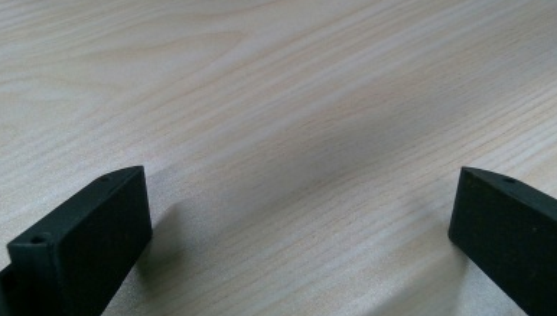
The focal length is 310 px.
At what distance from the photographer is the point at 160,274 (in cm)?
11.3

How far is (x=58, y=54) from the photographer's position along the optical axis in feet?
0.599

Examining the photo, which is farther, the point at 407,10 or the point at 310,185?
the point at 407,10

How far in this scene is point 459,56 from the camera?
17.9cm

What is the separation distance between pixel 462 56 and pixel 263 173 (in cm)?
13.4

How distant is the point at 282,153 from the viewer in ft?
0.487

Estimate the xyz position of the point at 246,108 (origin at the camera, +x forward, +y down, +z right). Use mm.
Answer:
(160, -25, -17)

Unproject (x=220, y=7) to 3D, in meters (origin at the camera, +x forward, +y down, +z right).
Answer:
(0.196, -0.096, -0.037)

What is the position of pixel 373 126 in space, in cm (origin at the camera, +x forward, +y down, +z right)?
(15.6, -1.6, 4.7)

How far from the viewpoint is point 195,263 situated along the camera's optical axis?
129 millimetres

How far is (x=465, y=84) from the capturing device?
170 mm

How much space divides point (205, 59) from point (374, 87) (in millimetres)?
97

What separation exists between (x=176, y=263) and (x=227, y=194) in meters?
0.036

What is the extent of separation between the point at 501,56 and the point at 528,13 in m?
0.046

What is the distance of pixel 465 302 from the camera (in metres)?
0.100

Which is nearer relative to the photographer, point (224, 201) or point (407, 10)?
point (224, 201)

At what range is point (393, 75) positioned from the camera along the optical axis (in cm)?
17.2

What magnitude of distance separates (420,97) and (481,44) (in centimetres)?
5.9

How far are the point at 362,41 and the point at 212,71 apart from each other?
89 millimetres

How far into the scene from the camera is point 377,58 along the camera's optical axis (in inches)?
6.99
